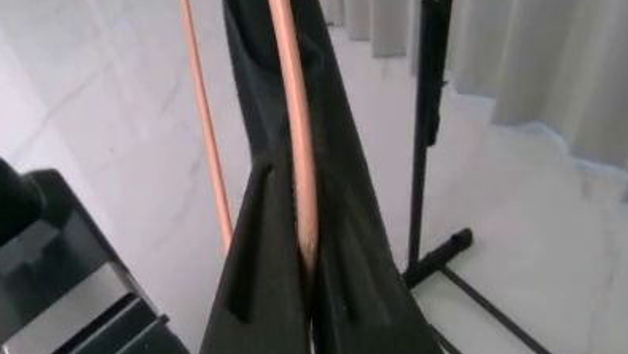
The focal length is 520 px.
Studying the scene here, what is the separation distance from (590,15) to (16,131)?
1.96 metres

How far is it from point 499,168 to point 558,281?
1.271 feet

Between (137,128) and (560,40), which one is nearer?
(560,40)

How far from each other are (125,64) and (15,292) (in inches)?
71.65

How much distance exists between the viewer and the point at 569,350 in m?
1.19

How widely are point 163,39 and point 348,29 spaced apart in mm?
835

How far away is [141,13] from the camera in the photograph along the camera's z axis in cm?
245.0

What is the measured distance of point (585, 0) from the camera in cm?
135.2

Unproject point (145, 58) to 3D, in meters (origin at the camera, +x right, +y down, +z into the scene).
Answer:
(-0.736, -0.517, 2.167)

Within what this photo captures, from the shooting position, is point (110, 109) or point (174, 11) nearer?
point (110, 109)

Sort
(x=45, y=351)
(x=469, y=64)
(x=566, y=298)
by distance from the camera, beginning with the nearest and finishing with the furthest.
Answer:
(x=45, y=351), (x=566, y=298), (x=469, y=64)

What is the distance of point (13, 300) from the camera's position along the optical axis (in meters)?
0.51

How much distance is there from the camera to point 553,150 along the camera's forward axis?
1.60 m

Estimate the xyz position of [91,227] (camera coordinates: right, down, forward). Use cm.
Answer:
(-25.8, 5.8, 56.8)

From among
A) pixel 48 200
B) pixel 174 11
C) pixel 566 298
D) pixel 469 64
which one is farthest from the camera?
pixel 174 11

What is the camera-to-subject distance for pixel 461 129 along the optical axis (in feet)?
5.58

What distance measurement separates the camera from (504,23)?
1581mm

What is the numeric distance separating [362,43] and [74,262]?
1.73 m

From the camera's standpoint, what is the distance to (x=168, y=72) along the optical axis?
2069 mm

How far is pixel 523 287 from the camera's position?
1303 millimetres

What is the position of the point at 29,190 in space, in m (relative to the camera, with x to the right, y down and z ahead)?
(-0.334, 0.016, 0.566)

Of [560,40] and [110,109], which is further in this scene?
[110,109]

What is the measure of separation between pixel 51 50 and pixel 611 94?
2242 millimetres
